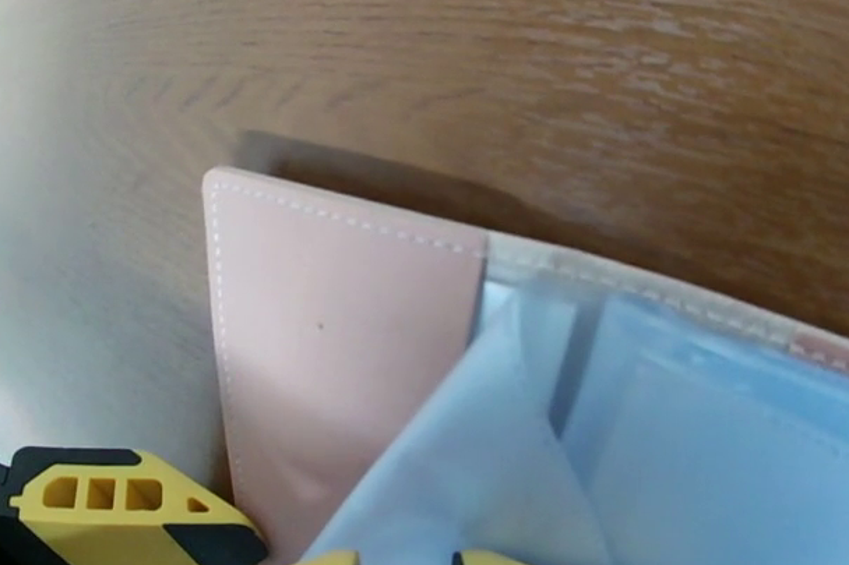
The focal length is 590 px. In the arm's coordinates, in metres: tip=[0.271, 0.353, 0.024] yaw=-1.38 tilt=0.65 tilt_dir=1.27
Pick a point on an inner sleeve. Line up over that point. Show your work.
Inner sleeve: pixel (479, 472)
Going straight down, the gripper lands at: (459, 538)
Error right in the picture ≈ 0.004 m
Error up in the picture ≈ 0.015 m
Picture right, in the arm's axes = (cos(yaw), sin(yaw)) = (cos(-1.38), sin(-1.38)) = (0.190, -0.982)
Picture up, in the arm's axes = (-sin(yaw), cos(yaw)) = (0.982, 0.190)
Move = error right × picture right + error up × picture up = 0.004 × (0.190, -0.982) + 0.015 × (0.982, 0.190) = (0.015, -0.001) m
New position = tip + move = (0.271, 0.353) + (0.015, -0.001) = (0.286, 0.352) m
Distance to move = √(0.015² + (-0.001)²) = 0.015 m
Lined up already (within 0.02 m)? 0.015 < 0.02, so yes
